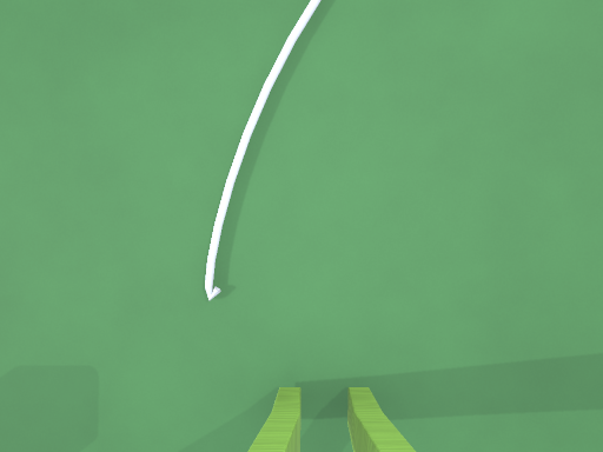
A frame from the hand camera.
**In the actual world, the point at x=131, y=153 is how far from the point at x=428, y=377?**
16.5cm

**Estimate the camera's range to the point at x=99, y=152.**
15.0cm

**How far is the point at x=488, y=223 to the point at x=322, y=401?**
10.9cm

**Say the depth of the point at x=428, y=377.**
15.4cm

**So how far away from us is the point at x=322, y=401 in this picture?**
15.6cm

